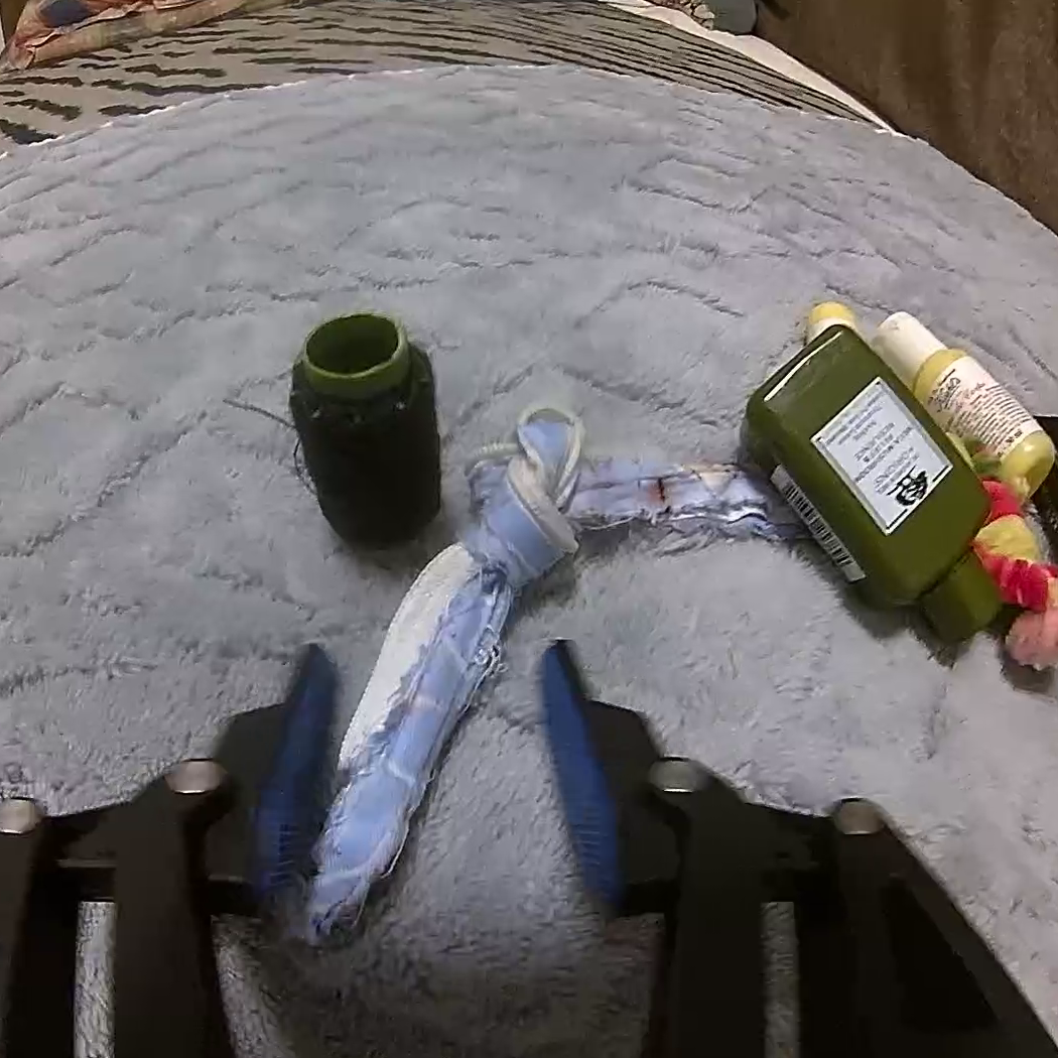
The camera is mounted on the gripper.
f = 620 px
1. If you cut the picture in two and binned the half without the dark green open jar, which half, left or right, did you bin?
right
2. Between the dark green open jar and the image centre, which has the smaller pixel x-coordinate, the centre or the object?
the object
